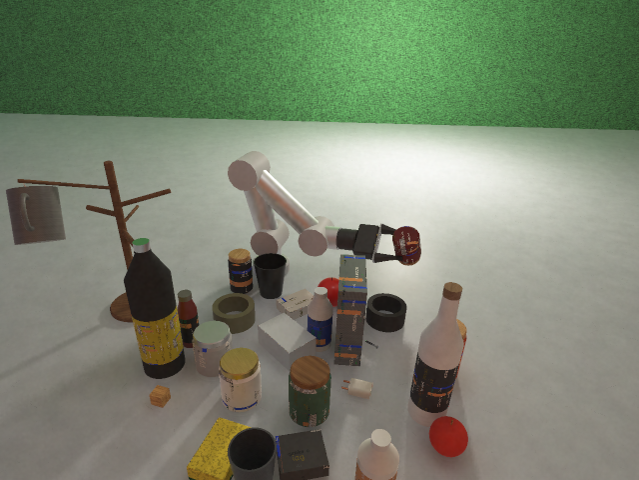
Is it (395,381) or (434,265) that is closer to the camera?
(395,381)

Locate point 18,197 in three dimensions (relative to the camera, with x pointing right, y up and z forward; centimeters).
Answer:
(-58.5, 8.2, 81.1)

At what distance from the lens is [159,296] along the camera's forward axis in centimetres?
80.9

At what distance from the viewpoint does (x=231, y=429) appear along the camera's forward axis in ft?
2.480

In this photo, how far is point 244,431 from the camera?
2.167 feet

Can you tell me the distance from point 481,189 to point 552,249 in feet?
1.891

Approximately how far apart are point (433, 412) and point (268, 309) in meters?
0.504

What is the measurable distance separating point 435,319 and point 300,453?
0.330 meters

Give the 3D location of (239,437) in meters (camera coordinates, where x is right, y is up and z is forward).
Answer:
(-0.127, -0.311, 0.658)

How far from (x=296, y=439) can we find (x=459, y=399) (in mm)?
358

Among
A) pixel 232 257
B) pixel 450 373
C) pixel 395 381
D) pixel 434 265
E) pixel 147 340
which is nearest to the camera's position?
pixel 450 373

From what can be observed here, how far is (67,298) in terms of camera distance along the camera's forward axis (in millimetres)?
1137

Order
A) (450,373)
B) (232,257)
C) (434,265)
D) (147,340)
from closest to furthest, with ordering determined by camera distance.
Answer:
(450,373)
(147,340)
(232,257)
(434,265)

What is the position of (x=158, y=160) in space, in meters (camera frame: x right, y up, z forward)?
(-0.857, 0.422, 2.218)

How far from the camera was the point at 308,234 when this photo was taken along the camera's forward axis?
3.842 ft

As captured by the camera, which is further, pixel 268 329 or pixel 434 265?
pixel 434 265

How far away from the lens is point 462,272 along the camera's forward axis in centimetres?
131.2

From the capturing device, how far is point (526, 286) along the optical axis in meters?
1.253

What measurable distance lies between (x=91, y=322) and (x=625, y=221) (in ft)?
6.382

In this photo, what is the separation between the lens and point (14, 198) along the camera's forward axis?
0.812m

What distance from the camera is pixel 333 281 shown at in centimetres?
111.2

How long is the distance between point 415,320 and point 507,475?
1.396 ft

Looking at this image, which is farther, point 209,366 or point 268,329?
point 268,329
